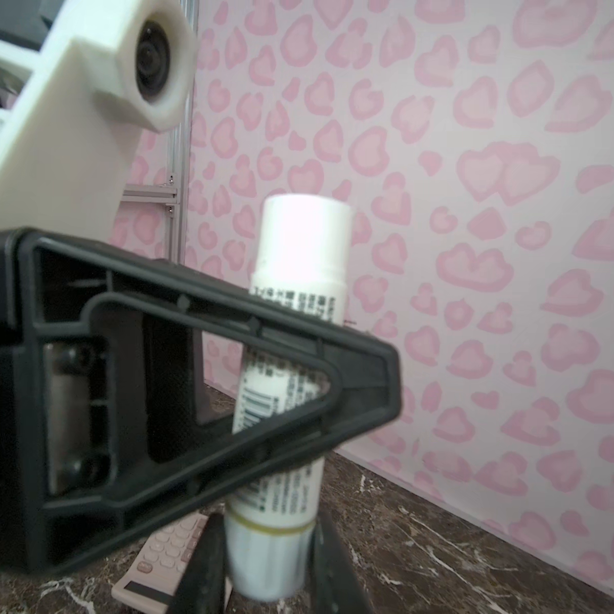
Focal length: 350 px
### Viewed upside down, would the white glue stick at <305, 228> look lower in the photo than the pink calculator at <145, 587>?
yes

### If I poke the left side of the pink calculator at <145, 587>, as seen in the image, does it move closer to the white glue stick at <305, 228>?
yes

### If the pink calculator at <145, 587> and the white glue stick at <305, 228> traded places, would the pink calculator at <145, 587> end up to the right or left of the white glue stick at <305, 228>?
right

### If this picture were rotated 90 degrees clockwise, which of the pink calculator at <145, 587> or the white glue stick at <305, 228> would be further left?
the pink calculator

